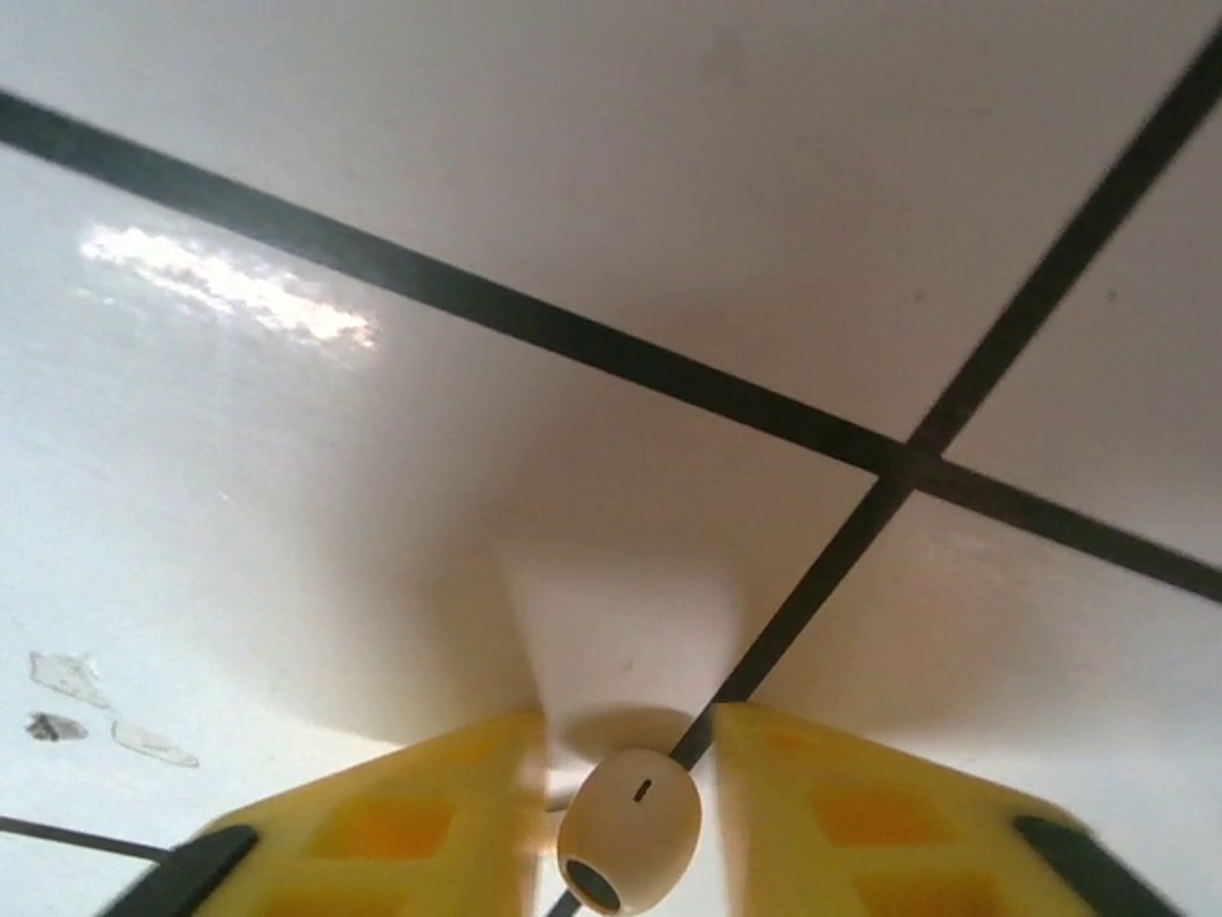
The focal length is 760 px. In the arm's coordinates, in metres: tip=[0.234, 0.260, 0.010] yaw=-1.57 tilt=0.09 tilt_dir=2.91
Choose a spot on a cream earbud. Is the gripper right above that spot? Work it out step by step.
Cream earbud: pixel (631, 830)
Going straight down, the gripper lands at: (627, 744)
Offset right in the picture ≈ 0.000 m
Offset up in the picture ≈ -0.001 m
Picture right, in the arm's axes = (cos(yaw), sin(yaw)) = (cos(-1.57), sin(-1.57)) = (0.001, -1.000)
Picture up, in the arm's axes = (-sin(yaw), cos(yaw)) = (1.000, 0.001)
Move = offset right × picture right + offset up × picture up = 0.000 × (0.001, -1.000) + (-0.001) × (1.000, 0.001) = (-0.001, 0.000) m
Goal = tip + move = (0.234, 0.260) + (-0.001, 0.000) = (0.233, 0.260) m
Distance to move = √((-0.001)² + 0.000²) = 0.001 m
Lined up (within 0.02 m)? 0.001 < 0.02, so yes
